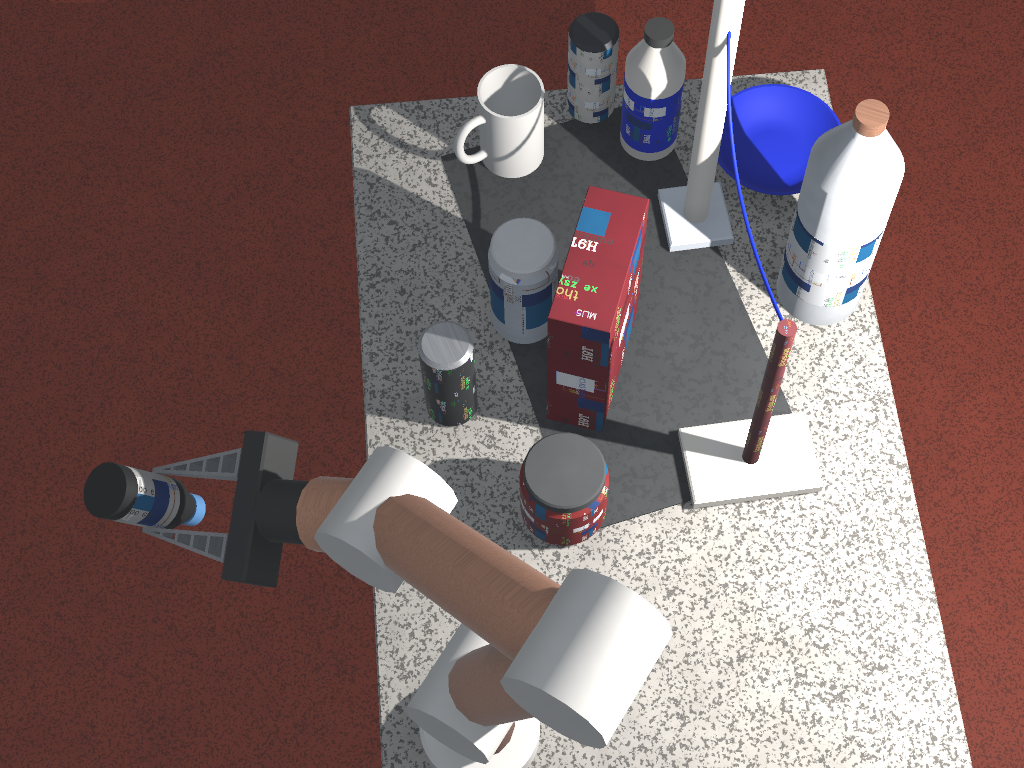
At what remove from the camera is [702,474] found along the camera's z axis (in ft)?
5.249

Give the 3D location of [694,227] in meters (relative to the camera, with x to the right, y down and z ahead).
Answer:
(0.194, -0.167, 1.728)

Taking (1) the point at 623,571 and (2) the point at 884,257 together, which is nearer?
(1) the point at 623,571

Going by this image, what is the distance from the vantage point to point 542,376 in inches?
65.67

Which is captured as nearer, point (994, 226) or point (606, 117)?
point (606, 117)

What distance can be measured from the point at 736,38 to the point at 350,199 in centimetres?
121.8

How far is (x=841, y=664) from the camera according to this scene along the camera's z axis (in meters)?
1.529

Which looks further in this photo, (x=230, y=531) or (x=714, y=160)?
(x=714, y=160)

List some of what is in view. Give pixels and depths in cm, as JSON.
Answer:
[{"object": "bottle", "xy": [140, 498], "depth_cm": 143.8}]

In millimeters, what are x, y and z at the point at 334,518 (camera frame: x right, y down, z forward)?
(-145, 110, 1324)

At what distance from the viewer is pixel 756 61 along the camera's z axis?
2.699 m

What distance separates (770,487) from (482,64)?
4.317 feet

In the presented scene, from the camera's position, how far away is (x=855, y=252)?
156.3 cm

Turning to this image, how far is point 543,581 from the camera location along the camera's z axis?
1159 millimetres

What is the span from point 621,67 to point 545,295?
3.899ft

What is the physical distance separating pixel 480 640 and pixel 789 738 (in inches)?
13.21

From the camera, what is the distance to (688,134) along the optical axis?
1802 mm

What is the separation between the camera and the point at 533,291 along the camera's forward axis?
5.197ft
